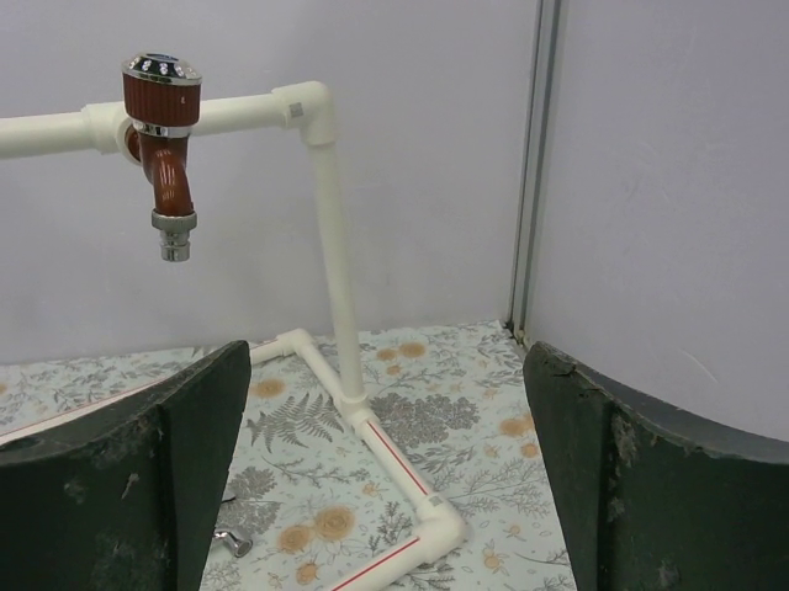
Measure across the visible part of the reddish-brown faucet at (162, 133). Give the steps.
Actual size: about 10.5 cm
Endpoints: (162, 54), (162, 255)
Size in pixels = 255 - 54 = 201 px
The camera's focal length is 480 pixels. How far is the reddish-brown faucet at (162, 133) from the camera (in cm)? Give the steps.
Distance = focal length * actual size / size in pixels = 480 * 10.5 / 201 = 25.1 cm
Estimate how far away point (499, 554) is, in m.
0.447
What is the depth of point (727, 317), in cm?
39.5
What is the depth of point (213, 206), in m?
0.672
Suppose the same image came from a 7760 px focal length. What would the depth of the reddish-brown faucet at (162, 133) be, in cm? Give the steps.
Distance = focal length * actual size / size in pixels = 7760 * 10.5 / 201 = 405.4 cm
